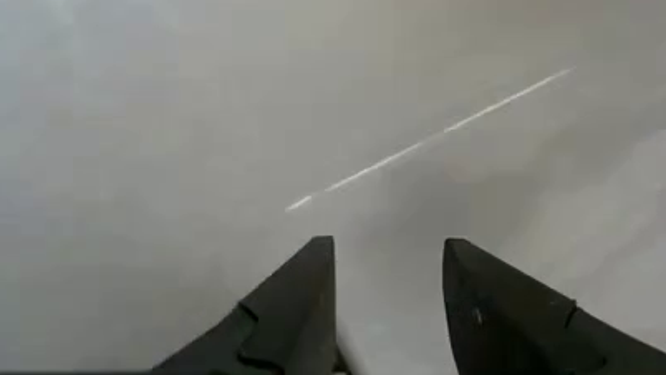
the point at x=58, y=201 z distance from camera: 24 cm
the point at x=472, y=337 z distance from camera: 9 cm
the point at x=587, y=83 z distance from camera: 32 cm
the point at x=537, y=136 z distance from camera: 30 cm
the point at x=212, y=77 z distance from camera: 27 cm
